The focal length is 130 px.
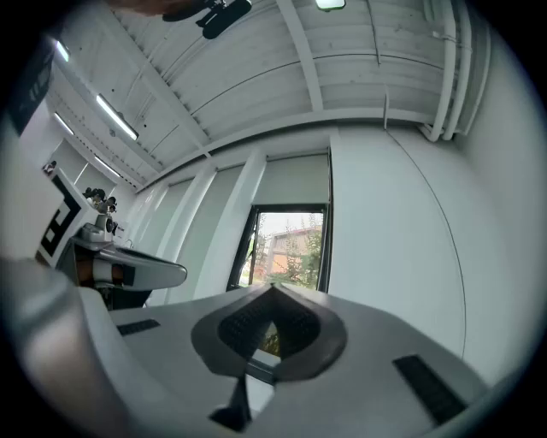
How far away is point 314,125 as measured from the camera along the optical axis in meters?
1.207

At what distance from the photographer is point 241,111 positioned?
126.9 cm

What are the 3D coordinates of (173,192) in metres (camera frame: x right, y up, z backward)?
(-2.139, 0.597, -2.285)

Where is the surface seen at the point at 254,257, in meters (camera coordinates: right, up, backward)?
(-0.204, -0.362, -1.229)

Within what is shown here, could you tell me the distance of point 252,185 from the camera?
4.081ft

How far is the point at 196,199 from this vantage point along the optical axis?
1.585 meters

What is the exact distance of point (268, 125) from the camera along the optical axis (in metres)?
1.222

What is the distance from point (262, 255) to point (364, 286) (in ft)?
2.946

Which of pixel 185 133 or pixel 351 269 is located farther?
pixel 185 133

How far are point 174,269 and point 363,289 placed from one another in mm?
669

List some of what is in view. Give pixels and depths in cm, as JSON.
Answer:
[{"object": "blind", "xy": [295, 180], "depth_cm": 118.8}]

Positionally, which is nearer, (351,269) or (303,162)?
(351,269)

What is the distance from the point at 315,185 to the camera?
1.085 metres

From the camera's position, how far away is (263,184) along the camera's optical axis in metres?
1.314

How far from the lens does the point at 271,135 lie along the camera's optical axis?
1.379 m

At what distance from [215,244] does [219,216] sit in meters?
0.586

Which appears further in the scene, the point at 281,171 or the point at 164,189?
the point at 164,189

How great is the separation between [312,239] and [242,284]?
2.520 feet
